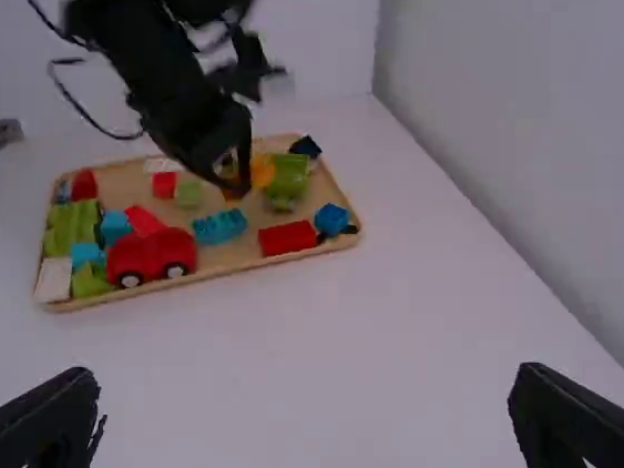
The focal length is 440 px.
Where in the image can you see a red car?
[151,257]

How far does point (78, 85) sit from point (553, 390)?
0.78m

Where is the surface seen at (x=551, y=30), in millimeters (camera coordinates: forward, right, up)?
(448, 247, 210)

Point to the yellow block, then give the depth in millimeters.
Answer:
(261,171), 555 millimeters

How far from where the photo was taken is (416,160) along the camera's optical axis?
67.2 cm

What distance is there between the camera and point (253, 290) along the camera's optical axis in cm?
47.4

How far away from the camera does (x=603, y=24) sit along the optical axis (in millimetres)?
394

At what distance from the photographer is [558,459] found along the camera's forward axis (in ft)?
0.27

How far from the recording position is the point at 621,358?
43.3 centimetres

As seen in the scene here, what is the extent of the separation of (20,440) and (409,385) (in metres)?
0.37

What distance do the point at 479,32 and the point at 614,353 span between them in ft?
1.32

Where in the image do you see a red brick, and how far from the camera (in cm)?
(286,238), 50.7 cm

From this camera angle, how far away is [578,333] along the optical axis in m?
0.44

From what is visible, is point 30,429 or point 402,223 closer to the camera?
point 30,429

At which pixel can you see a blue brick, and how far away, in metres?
[330, 220], 0.520 metres

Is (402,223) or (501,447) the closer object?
(501,447)

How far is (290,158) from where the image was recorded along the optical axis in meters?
0.58

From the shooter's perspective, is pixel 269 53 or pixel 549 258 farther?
pixel 269 53

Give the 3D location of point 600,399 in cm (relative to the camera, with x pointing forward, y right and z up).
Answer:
(7.3, 4.8, -2.8)

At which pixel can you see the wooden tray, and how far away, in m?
[197, 274], 0.474 m

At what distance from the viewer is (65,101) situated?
0.69 meters

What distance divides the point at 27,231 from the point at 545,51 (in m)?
0.64
